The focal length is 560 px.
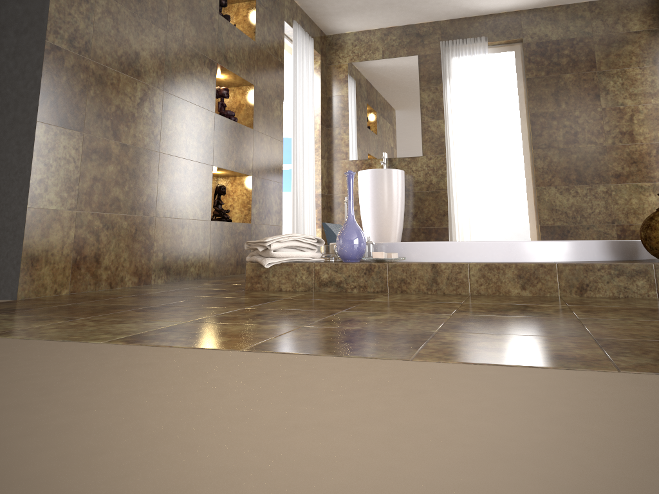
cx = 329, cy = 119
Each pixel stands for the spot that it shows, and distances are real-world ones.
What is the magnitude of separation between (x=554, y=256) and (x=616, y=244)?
1.05 feet

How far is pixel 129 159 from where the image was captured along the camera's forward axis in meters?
2.86

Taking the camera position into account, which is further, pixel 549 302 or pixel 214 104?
pixel 214 104

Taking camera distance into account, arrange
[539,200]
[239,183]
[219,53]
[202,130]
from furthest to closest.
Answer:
[539,200], [239,183], [219,53], [202,130]

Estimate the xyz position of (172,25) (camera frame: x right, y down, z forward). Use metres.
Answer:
(-0.94, -0.56, 3.33)

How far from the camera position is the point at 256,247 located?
253 centimetres

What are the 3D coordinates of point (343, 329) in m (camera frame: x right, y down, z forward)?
(0.03, 0.51, 1.34)

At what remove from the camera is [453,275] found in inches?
89.1

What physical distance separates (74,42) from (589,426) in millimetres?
2524

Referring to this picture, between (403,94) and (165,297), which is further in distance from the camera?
(403,94)

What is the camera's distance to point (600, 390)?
78 cm

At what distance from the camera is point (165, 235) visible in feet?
10.2

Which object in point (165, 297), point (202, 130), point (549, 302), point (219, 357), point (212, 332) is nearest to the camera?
point (219, 357)

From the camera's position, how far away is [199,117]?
3543 mm

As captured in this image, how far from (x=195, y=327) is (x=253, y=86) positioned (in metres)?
3.06

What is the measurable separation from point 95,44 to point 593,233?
4.42 meters

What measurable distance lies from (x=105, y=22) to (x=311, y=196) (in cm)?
292

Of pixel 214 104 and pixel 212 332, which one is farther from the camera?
pixel 214 104

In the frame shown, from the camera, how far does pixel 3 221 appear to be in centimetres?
226

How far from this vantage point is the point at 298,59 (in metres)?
5.22

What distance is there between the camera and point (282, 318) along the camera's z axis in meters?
1.55

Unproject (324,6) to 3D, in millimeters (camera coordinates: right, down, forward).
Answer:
(-48, -1113, 5505)

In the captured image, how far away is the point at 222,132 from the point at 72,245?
4.90 feet
